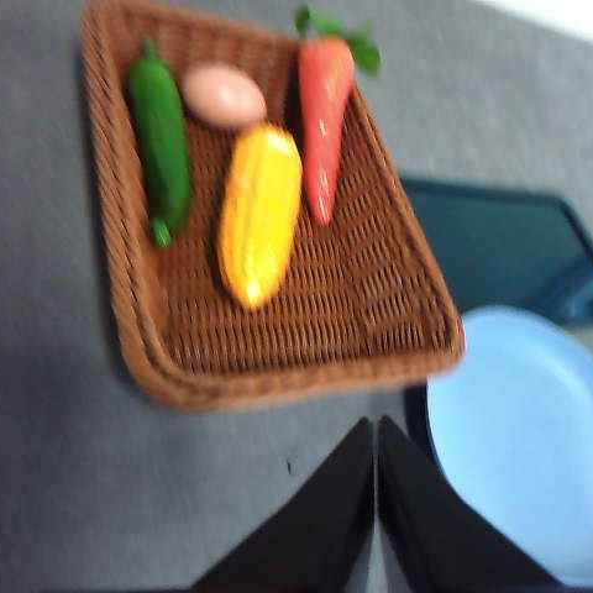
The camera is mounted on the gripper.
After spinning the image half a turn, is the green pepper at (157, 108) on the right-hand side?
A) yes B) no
A
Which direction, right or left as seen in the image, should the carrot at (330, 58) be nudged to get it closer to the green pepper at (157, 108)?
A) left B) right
A
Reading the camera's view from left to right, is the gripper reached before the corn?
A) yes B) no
B
